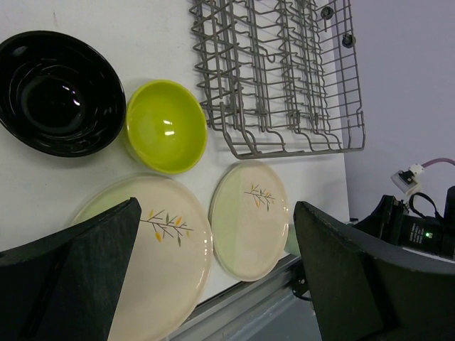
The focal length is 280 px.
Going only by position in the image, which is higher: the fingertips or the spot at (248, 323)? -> The fingertips
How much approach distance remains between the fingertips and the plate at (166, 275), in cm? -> ~4.9 cm
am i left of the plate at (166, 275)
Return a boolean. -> False
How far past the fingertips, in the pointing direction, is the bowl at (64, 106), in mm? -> ~154 mm
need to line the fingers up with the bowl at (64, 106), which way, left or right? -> Left
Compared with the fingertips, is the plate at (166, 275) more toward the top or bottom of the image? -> Bottom
